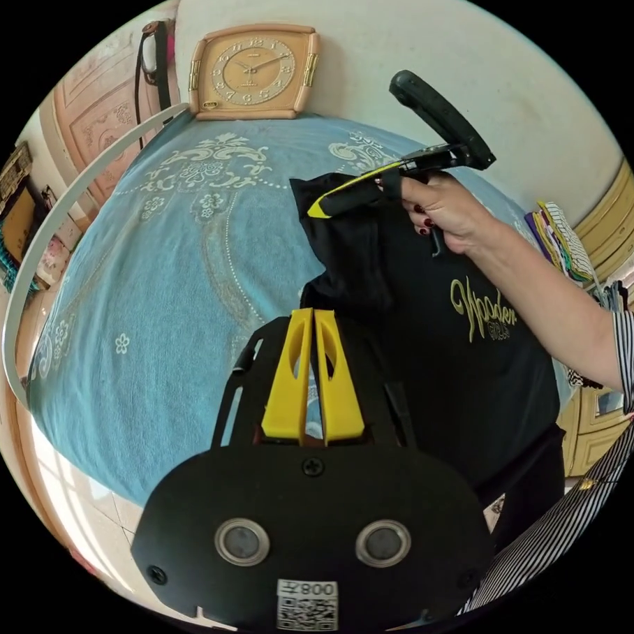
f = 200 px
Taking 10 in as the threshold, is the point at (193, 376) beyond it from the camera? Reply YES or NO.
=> NO
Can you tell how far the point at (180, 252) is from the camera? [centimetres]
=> The camera is 21 cm from the point at (180, 252).
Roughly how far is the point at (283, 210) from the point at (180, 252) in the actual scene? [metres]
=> Just about 0.15 m.
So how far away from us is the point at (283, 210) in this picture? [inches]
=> Roughly 10 in from the viewpoint.
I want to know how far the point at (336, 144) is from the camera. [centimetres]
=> Depth: 38 cm.
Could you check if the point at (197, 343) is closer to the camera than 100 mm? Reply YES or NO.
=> NO
